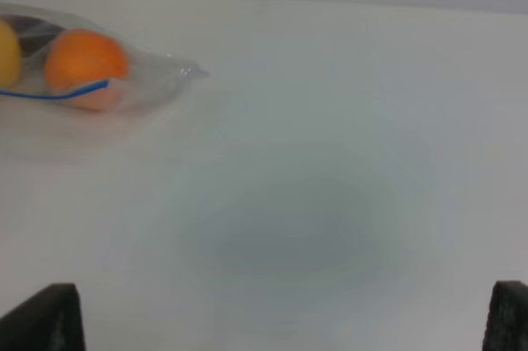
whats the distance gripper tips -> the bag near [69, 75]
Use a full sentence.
Measured at the fingertips, my distance to the bag near [69, 75] is 413 mm.
